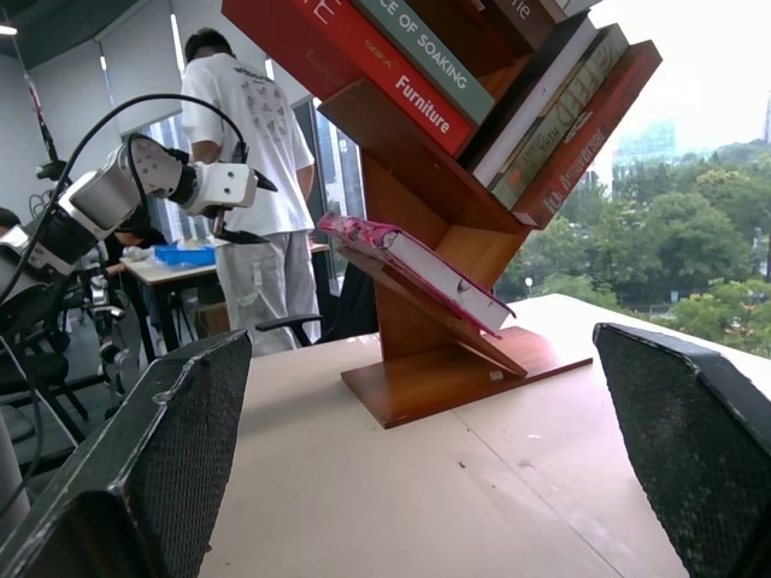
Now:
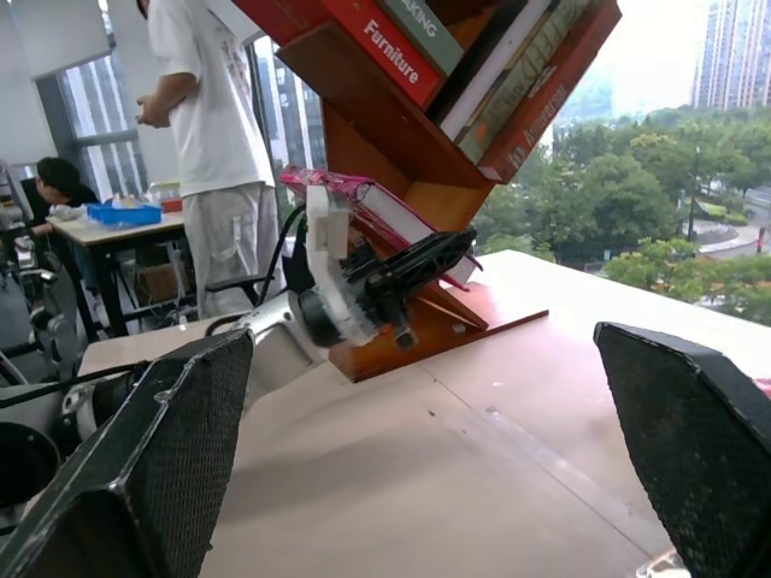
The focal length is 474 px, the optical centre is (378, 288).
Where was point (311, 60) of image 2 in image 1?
[348, 114]
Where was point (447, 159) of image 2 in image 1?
[481, 205]
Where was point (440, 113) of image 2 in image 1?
[472, 161]
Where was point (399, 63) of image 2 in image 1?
[430, 114]
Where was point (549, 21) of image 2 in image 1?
[584, 68]
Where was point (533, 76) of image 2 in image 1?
[568, 122]
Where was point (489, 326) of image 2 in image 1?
[528, 374]
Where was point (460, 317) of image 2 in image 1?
[499, 363]
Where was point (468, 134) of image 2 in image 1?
[501, 180]
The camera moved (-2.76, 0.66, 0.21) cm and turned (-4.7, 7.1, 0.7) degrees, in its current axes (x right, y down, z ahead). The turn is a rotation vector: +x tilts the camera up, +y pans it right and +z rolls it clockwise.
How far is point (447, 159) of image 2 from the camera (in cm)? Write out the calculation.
Same point in image 1: (481, 205)
Lens distortion: small
Corrected for the turn = (481, 205) rotated by (4.7, -7.1, -0.7) degrees = (421, 165)
Parallax in x = 421 - 447 = -26 px
Pixels from centre = 421 - 378 = 43 px
Depth = (focal length * move right - pixels from centre * move ahead) / parallax = (474 * (-2.76) - 43 * 0.21) / (-26) = (-1308.24 - 9.03) / (-26) = -1317.27 / (-26) = 50.7 cm
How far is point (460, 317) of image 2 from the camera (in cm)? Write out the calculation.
Same point in image 1: (499, 363)
Lens distortion: small
Corrected for the turn = (499, 363) rotated by (4.7, -7.1, -0.7) degrees = (438, 321)
Parallax in x = 438 - 460 = -22 px
Pixels from centre = 438 - 378 = 60 px
Depth = (focal length * move right - pixels from centre * move ahead) / parallax = (474 * (-2.76) - 60 * 0.21) / (-22) = (-1308.24 - 12.6) / (-22) = -1320.84 / (-22) = 60.0 cm
